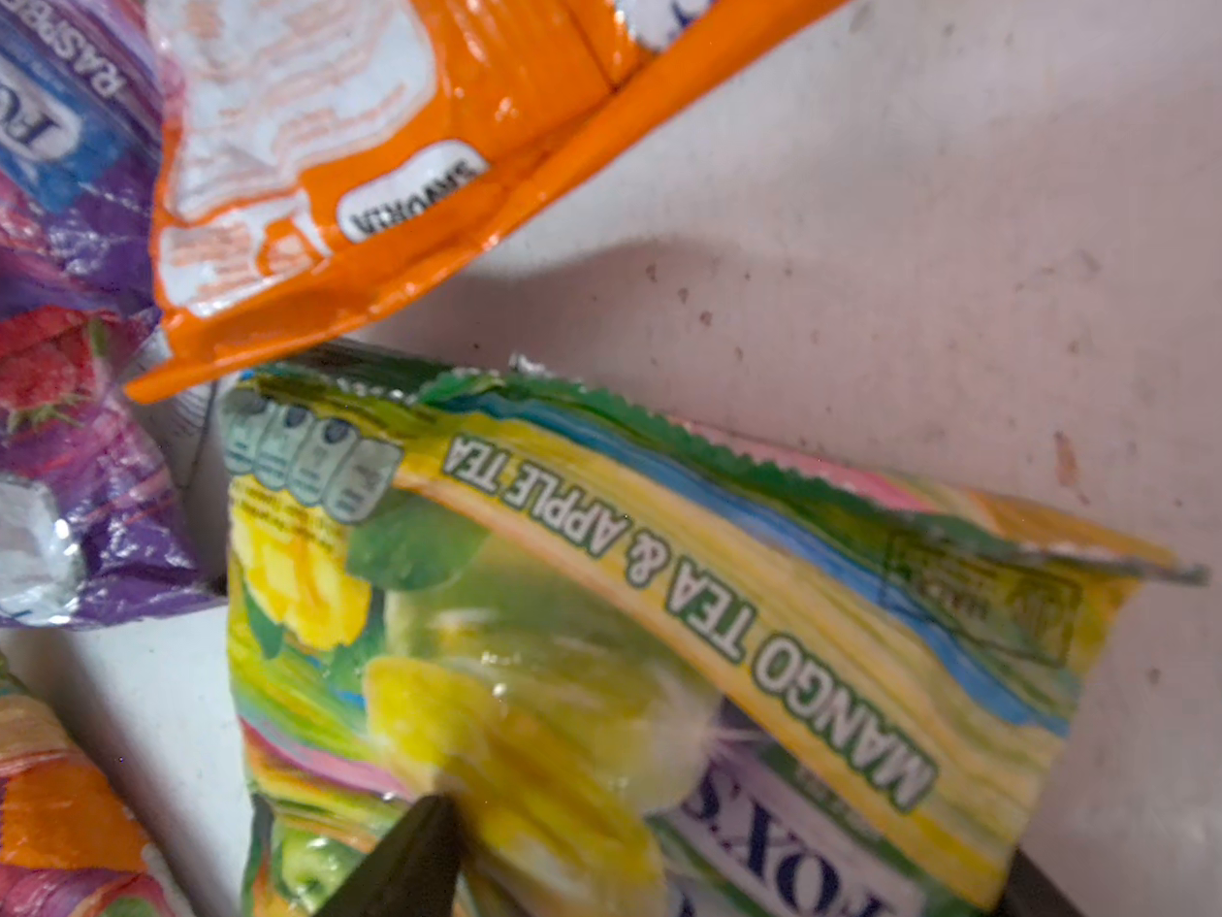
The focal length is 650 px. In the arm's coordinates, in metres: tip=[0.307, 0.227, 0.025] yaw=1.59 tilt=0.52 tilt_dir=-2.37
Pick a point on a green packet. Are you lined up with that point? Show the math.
Green packet: at (726, 666)
Where the gripper would land: (689, 829)
Error right in the picture ≈ 0.012 m
Error up in the picture ≈ 0.031 m
Picture right, in the arm's axes = (cos(yaw), sin(yaw)) = (cos(1.59), sin(1.59)) = (-0.019, 1.000)
Picture up, in the arm's axes = (-sin(yaw), cos(yaw)) = (-1.000, -0.019)
Move = error right * picture right + error up * picture up = 0.012 * (-0.019, 1.000) + 0.031 * (-1.000, -0.019) = (-0.031, 0.011) m
Target = tip + move = (0.307, 0.227) + (-0.031, 0.011) = (0.276, 0.238) m
Distance to move = sqrt((-0.031)^2 + 0.011^2) = 0.033 m
Lined up (within 0.02 m)? 0.033 >= 0.02, so no
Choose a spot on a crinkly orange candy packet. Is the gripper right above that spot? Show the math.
Crinkly orange candy packet: at (422, 48)
Where the gripper would land: (689, 829)
Error right in the picture ≈ -0.023 m
Error up in the picture ≈ 0.094 m
Picture right, in the arm's axes = (cos(yaw), sin(yaw)) = (cos(1.59), sin(1.59)) = (-0.019, 1.000)
Picture up, in the arm's axes = (-sin(yaw), cos(yaw)) = (-1.000, -0.019)
Move = error right * picture right + error up * picture up = -0.023 * (-0.019, 1.000) + 0.094 * (-1.000, -0.019) = (-0.094, -0.025) m
Target = tip + move = (0.307, 0.227) + (-0.094, -0.025) = (0.213, 0.202) m
Distance to move = sqrt((-0.094)^2 + (-0.025)^2) = 0.097 m
Lined up (within 0.02 m)? 0.097 >= 0.02, so no
